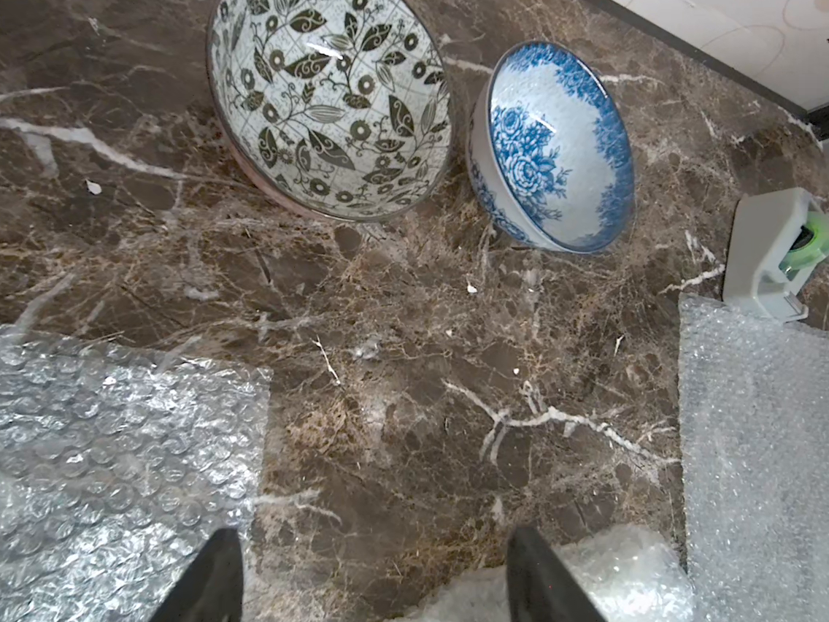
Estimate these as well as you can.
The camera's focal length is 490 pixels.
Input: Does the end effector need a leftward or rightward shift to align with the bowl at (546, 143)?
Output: right
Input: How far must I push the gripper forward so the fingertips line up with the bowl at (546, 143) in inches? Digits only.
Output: 10.5
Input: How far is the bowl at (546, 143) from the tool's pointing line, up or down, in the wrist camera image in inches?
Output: 0.6 up
